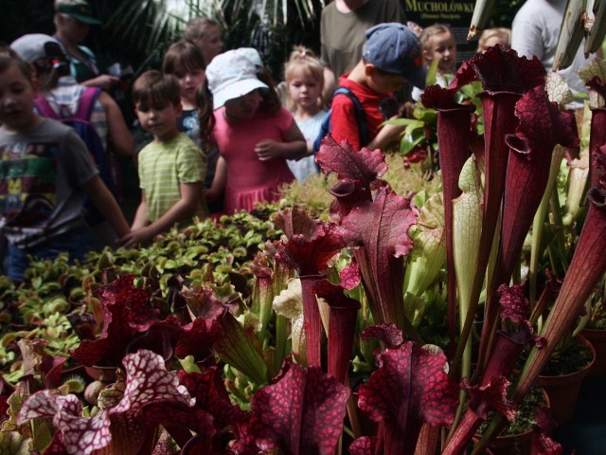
Query: What depth does the camera see the girl in white sun hat at x=247, y=130 at? A rough figure will do.
Result: 2.4 meters.
Query: What does the girl in white sun hat at x=247, y=130 measure across? A rough figure will do.
Result: 0.3 meters.
Query: teleop here, will the blue cap at x=396, y=52 fit between the pads at 0.2 meters open? True or false?
Result: True.
Query: Need the blue cap at x=396, y=52's length. A rough figure will do.
Result: 0.2 meters.
Query: depth from camera for the blue cap at x=396, y=52
A rough figure will do.
Result: 2.1 meters.
